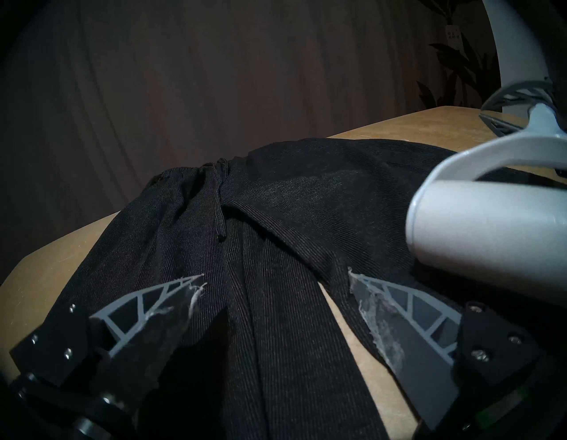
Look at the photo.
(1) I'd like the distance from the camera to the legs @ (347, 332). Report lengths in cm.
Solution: 10.6 centimetres
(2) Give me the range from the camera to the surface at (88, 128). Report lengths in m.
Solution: 0.800 metres
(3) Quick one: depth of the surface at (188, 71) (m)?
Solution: 0.866 metres
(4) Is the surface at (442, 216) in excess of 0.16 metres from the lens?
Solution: No
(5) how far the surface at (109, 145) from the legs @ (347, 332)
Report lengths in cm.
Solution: 117.8 centimetres
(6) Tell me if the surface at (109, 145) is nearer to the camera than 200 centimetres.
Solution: Yes
